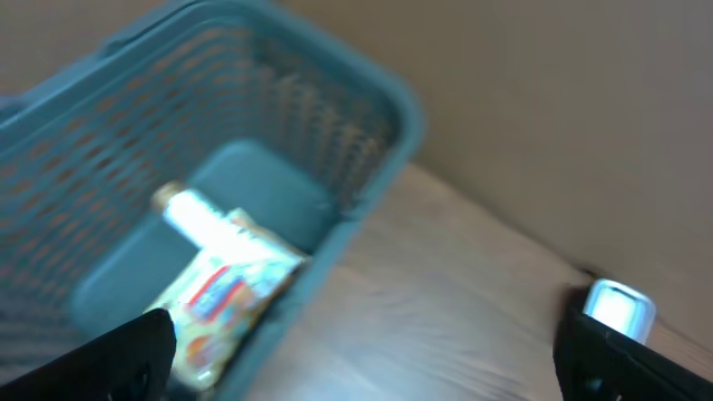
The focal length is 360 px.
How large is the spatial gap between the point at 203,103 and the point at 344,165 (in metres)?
0.213

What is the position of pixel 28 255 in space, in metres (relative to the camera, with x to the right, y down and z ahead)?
(-0.349, 0.057, 0.380)

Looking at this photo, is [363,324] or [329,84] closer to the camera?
[329,84]

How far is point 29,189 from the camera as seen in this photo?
1.126 feet

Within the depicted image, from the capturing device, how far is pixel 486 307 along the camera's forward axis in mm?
614

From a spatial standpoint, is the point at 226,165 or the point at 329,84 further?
the point at 226,165

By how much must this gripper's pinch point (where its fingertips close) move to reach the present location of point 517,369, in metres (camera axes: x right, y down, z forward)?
(0.030, -0.003, -0.030)

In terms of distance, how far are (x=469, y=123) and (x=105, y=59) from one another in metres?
0.485

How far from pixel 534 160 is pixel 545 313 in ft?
0.903

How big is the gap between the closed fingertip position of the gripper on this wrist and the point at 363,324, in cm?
48.8

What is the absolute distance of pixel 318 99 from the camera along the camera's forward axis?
0.465m

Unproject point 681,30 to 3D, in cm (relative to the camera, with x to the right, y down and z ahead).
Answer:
(32.2, -17.0, 35.7)

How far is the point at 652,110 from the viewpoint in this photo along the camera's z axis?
424 mm

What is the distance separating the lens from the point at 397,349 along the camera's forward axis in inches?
21.75

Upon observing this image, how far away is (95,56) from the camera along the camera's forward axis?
340 mm

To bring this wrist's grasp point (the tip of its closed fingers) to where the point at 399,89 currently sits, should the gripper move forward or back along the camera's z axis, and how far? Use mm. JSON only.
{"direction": "forward", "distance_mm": 293}

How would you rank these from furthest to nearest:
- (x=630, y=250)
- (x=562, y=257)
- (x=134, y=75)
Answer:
(x=562, y=257) → (x=630, y=250) → (x=134, y=75)

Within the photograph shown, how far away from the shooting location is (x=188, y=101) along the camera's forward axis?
0.468m

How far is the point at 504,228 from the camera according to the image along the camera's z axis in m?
0.692

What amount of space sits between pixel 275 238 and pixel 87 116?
273 millimetres

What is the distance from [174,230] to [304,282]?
0.333m

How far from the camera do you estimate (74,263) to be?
0.444m

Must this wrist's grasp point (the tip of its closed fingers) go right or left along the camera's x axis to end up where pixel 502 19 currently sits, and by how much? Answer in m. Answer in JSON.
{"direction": "right", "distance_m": 0.178}

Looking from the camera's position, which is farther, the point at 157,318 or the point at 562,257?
the point at 562,257

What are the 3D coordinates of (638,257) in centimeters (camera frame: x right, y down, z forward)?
(47.0, 9.4, 59.8)

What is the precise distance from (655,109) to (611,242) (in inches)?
10.43

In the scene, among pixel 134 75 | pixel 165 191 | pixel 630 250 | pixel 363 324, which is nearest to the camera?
pixel 134 75
